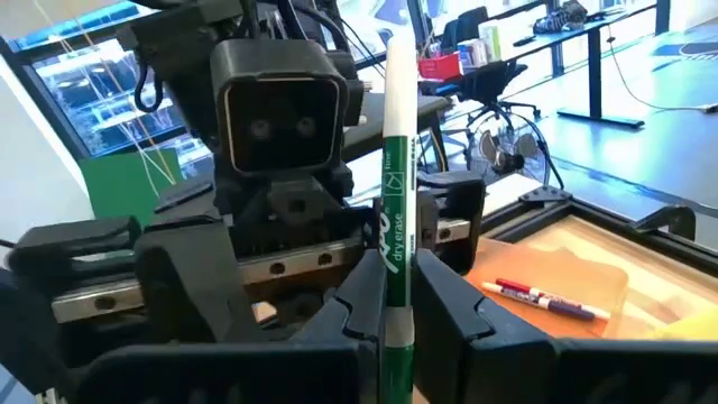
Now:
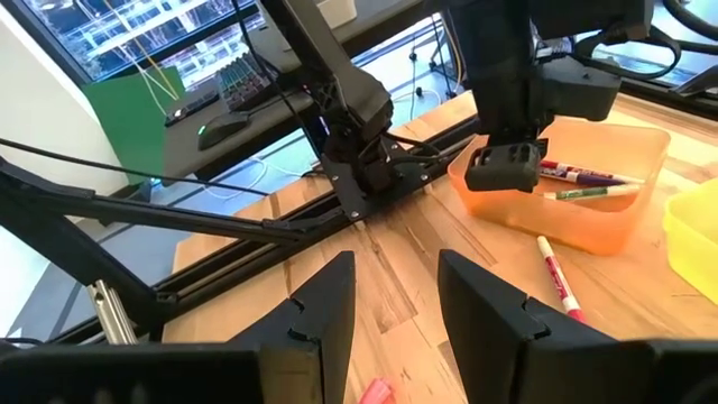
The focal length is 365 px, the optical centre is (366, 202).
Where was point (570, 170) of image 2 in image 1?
[541, 296]
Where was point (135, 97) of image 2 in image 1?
[130, 176]
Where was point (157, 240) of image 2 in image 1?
hidden
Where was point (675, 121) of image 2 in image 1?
[636, 254]
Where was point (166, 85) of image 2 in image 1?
[164, 168]
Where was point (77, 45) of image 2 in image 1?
[84, 119]
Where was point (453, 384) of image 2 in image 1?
out of view
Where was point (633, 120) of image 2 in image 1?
[598, 249]
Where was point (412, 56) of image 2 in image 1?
hidden
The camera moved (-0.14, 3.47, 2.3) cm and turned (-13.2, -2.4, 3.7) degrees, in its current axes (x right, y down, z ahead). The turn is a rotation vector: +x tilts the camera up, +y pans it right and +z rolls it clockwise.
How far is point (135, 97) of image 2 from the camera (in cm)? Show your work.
Match in image 1: (130, 176)
Lens distortion: small
Corrected for the turn = (130, 176) rotated by (13.2, 2.4, -3.7) degrees = (139, 106)
Disparity in y = 106 - 97 = 9 px, too small to triangulate
Depth by eye: about 283.0 cm
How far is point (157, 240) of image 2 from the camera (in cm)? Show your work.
Match in image 1: hidden, so can't triangulate
Depth by eye: about 218.3 cm
